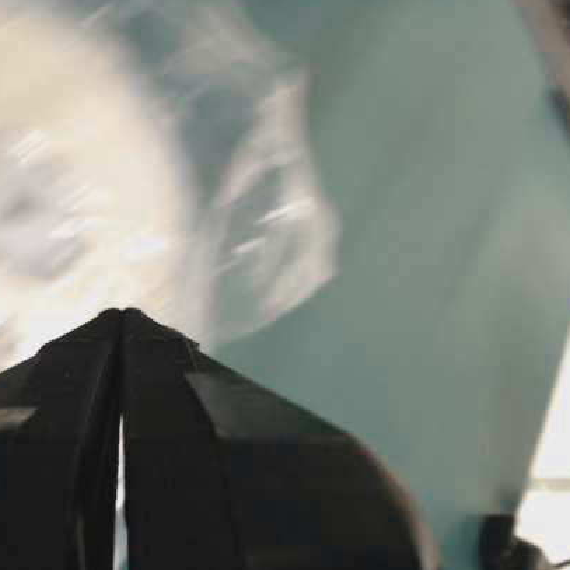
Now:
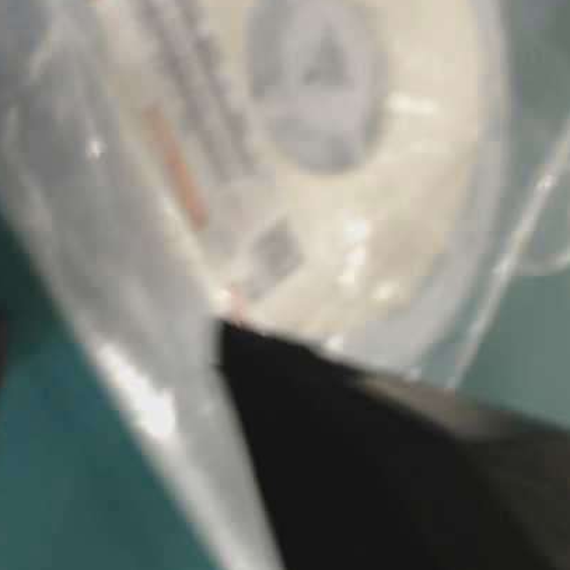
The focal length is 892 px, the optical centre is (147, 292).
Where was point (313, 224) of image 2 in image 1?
[41, 316]
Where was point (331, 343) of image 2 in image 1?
hidden
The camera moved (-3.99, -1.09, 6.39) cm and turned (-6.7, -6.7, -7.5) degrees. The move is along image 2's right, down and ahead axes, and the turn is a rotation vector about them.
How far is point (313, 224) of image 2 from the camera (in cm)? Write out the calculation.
Same point in image 1: (41, 316)
Lens distortion: small
Without the rotation = (41, 316) rotated by (6.7, 6.7, 7.5) degrees = (150, 205)
Shift in x = 150 − 313 = -163 px
Pixels from centre = 150 − 147 = 3 px
Depth = (focal length × move right − pixels from centre × move ahead) ÷ shift = (892 × (-3.99) − 3 × 6.39) ÷ (-163) = (-3559.08 − 19.17) ÷ (-163) = -3578.25 ÷ (-163) = 22.0 cm
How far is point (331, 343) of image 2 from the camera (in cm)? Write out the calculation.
Same point in image 1: hidden, so can't triangulate
Estimated depth ≈ 22.7 cm
